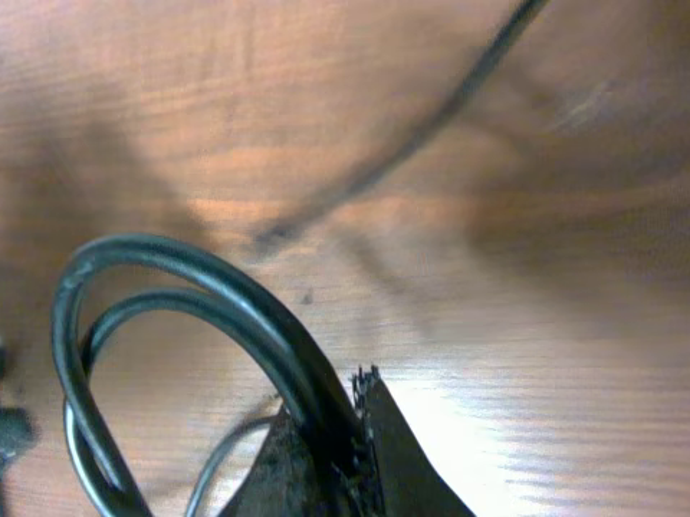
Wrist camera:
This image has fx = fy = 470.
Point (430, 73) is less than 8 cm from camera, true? no
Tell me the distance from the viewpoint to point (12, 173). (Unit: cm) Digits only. 25.8
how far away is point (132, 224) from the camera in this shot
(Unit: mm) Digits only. 233
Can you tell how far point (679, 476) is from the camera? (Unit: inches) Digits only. 6.4
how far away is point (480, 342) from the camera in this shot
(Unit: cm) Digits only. 18.4
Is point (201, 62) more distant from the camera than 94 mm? yes
